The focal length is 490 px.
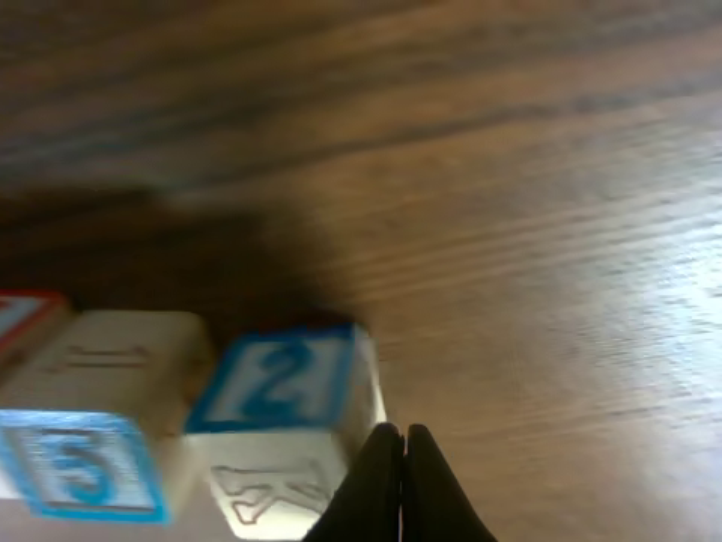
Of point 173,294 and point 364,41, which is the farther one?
point 173,294

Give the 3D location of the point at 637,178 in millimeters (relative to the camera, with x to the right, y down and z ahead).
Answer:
(50, -17, 84)

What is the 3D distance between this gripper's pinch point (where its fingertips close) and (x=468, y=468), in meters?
0.039

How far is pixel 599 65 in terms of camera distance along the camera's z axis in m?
0.077

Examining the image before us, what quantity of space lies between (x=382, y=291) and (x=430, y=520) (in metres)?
0.051

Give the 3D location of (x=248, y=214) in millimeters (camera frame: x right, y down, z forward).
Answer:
(-22, -11, 98)

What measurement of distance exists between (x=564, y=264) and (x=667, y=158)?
0.086 feet

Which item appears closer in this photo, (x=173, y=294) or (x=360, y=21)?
(x=360, y=21)

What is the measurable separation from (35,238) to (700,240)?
0.441 ft

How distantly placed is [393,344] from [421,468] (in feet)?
0.125

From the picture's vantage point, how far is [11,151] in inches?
3.89

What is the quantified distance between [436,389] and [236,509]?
0.159 feet

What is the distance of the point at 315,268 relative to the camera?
102 millimetres

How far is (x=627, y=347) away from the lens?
10.1 cm

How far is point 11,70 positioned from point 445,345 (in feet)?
0.320

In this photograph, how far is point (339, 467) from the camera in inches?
3.31

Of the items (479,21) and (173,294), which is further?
(173,294)

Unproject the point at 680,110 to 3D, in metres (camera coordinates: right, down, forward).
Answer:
(0.054, -0.027, 0.078)

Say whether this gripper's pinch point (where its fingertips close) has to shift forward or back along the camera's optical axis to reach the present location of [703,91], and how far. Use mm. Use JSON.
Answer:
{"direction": "back", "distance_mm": 18}

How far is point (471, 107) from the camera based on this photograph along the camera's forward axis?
0.083m

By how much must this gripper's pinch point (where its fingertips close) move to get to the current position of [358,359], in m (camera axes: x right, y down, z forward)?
(-0.008, -0.017, 0.004)

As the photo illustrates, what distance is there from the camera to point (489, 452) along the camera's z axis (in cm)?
12.0

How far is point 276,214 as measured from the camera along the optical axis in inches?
3.83

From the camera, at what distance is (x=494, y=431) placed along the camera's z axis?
0.117 meters

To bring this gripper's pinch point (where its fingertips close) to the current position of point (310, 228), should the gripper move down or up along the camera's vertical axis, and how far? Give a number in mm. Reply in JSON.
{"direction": "up", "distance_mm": 43}
